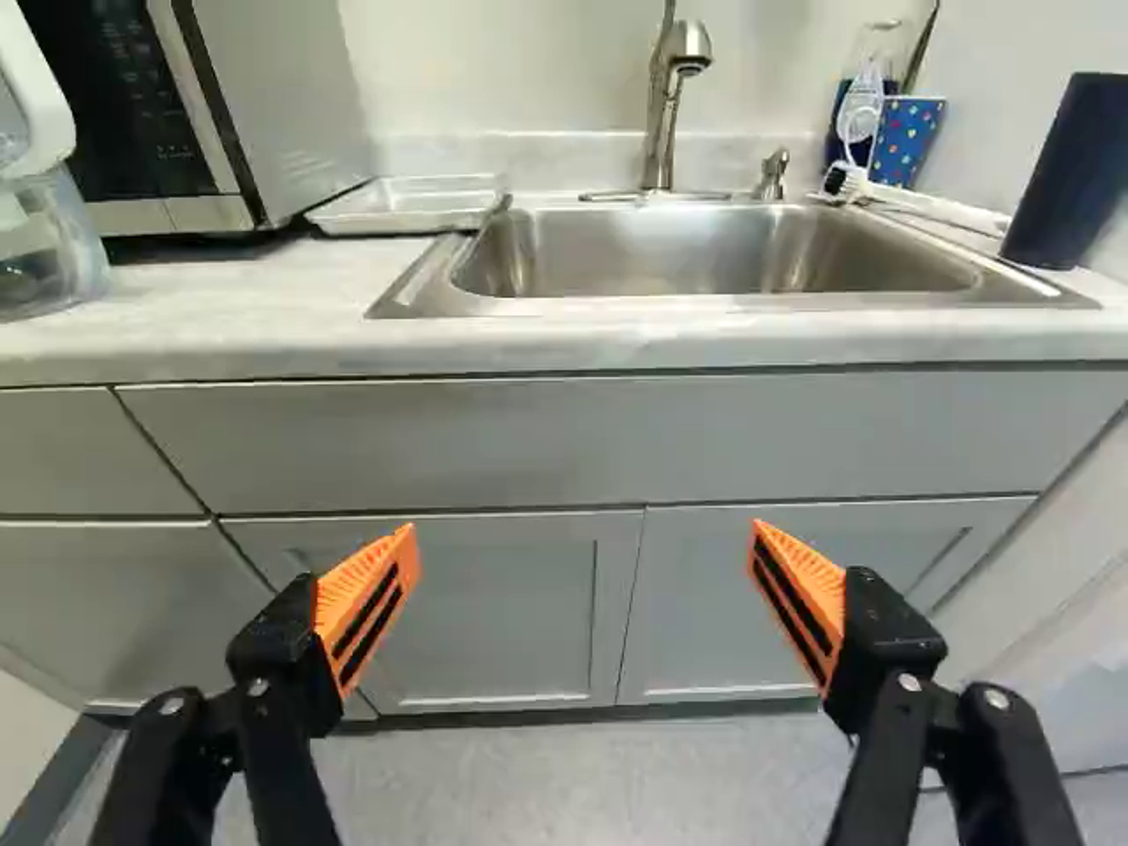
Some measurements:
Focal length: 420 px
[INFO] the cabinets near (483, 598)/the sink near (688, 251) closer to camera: cabinets
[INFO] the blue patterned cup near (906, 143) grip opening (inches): 3
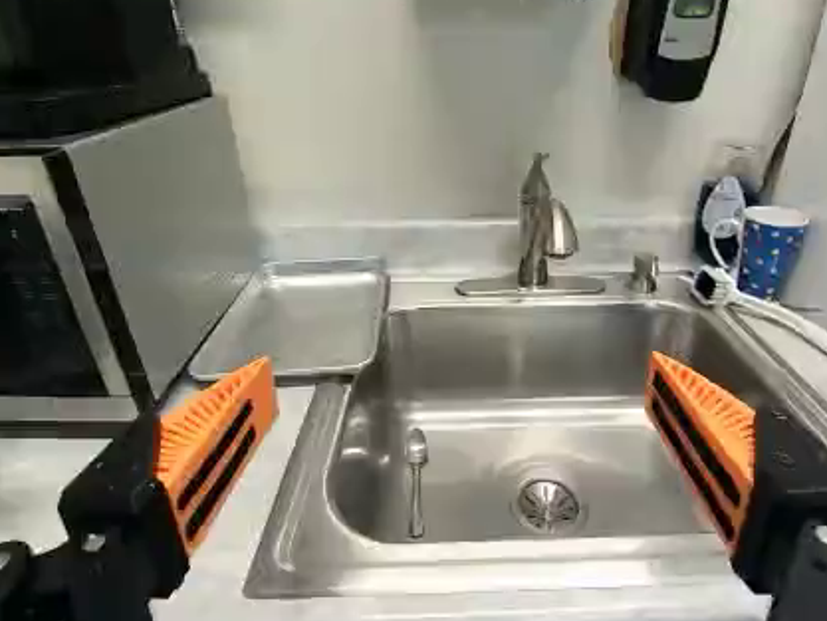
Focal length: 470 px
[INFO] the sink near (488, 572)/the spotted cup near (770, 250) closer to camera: sink
